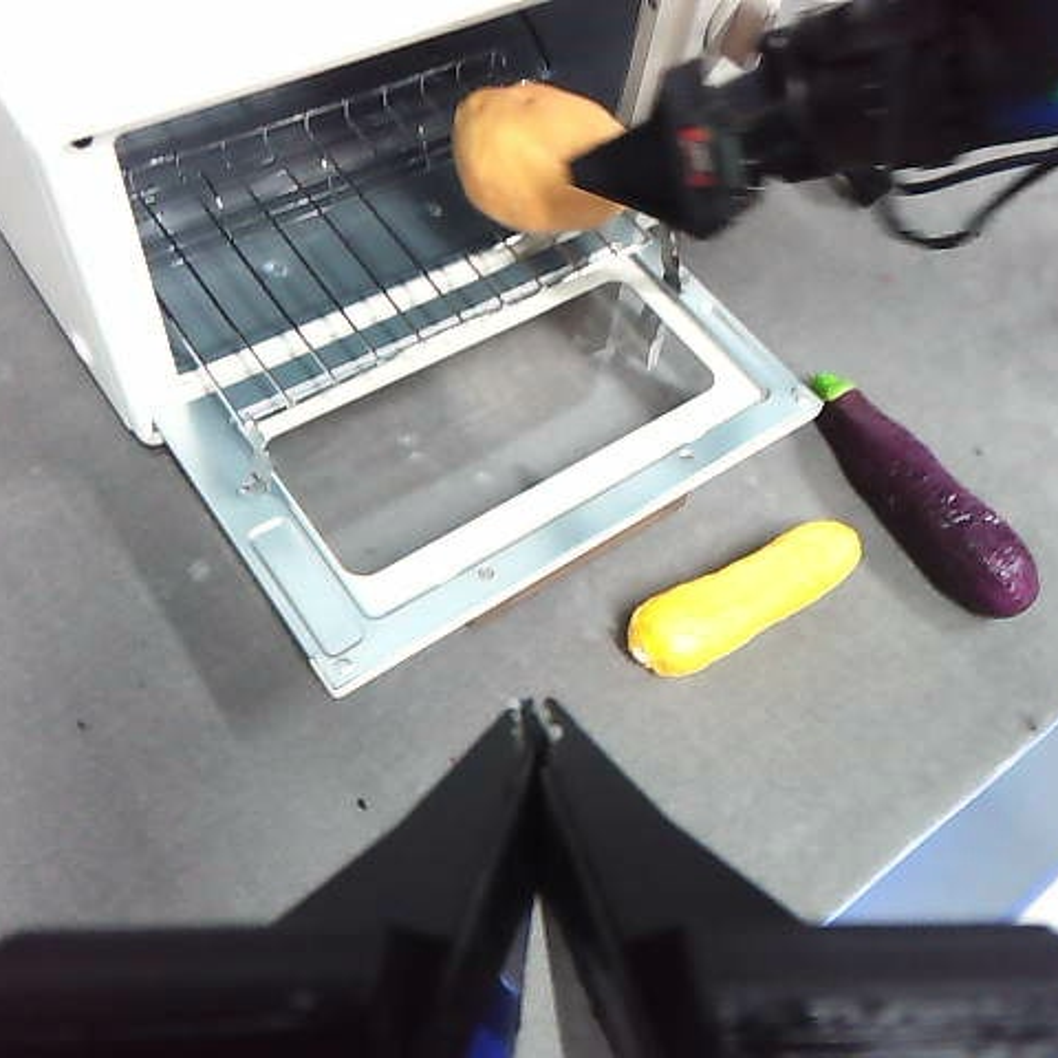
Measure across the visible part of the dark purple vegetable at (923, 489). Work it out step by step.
Actual size ~ 4.0 cm
Edges: (886, 527), (944, 469)
Apparent size = sqrt((944 - 886)**2 + (527 - 469)**2) = 82 px
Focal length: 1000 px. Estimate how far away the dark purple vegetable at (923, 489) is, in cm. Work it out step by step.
Depth = focal length * actual size / apparent size = 1000 * 4.0 / 82 = 48.8 cm
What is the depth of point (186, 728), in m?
0.434
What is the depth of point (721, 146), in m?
0.381
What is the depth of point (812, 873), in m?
0.435
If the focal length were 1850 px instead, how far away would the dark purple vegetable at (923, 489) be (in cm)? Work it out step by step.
Depth = focal length * actual size / apparent size = 1850 * 4.0 / 82 = 90.2 cm
